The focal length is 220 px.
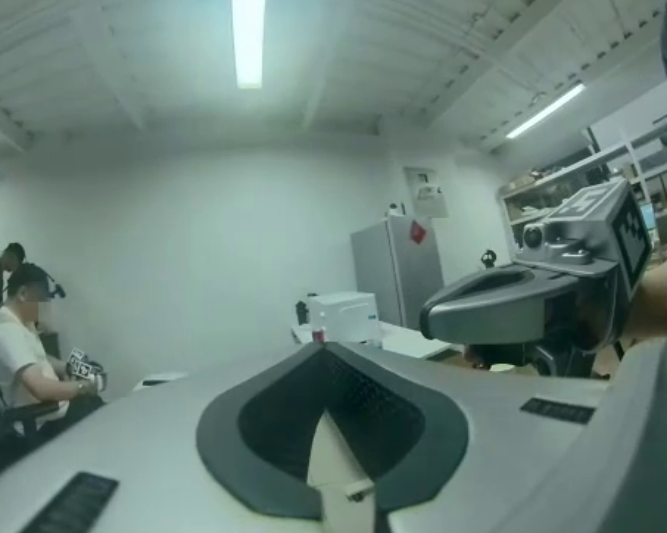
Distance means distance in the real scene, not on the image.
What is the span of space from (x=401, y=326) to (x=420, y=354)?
65.5 cm

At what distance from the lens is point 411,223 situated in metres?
1.66

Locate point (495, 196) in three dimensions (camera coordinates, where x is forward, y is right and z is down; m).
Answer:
(2.959, 2.584, -1.011)

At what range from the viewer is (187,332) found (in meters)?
1.66

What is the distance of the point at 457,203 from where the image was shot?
2.41 metres

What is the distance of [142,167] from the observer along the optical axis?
1.57 m

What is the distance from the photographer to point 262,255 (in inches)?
73.97

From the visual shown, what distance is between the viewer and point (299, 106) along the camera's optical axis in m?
1.97

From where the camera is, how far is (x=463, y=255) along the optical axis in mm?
2379

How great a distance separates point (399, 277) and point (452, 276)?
3.604 ft

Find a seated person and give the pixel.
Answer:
(18,348)

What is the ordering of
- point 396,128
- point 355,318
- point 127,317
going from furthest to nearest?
point 396,128
point 127,317
point 355,318

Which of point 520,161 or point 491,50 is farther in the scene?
point 520,161

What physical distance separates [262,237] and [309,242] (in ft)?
1.40

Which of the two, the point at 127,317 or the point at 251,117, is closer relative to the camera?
the point at 127,317

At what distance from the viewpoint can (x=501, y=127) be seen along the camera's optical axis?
2.65m

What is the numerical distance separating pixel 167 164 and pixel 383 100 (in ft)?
7.92

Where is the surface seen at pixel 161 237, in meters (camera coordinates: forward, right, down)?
(1.628, -1.497, -0.197)
